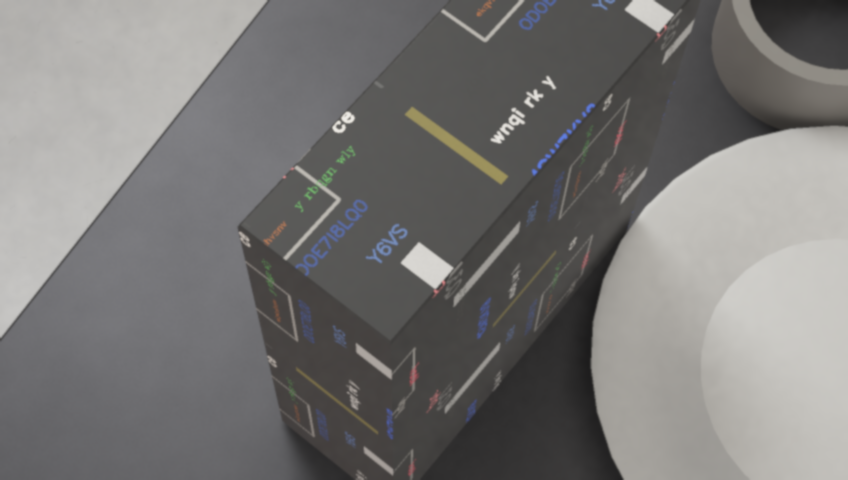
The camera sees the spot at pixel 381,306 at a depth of 48.3 cm.
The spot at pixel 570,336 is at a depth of 69.6 cm.
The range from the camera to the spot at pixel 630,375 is 67.4 cm.
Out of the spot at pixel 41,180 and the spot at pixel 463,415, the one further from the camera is the spot at pixel 41,180.
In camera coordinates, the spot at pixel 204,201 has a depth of 71.9 cm.
